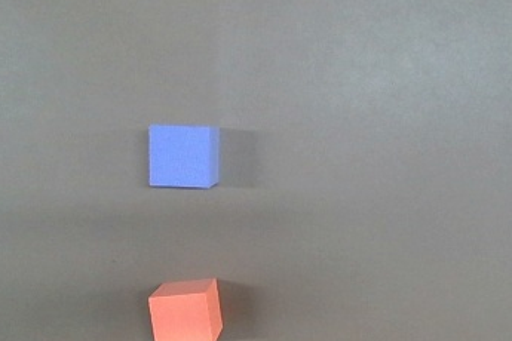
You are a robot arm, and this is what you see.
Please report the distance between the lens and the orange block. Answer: 0.602 m
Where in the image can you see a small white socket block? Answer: not found
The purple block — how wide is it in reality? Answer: 0.069 m
